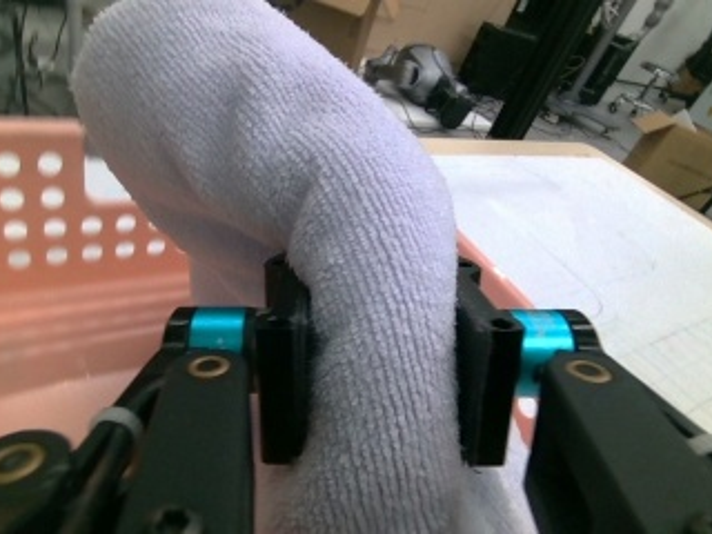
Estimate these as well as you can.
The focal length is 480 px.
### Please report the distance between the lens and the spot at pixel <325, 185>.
About 8.5 cm.

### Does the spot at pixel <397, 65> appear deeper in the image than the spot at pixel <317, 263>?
Yes.

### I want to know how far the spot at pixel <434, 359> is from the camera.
About 7.9 cm.

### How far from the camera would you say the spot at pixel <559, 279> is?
About 39.7 cm.

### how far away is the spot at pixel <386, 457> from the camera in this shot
About 7.3 cm.

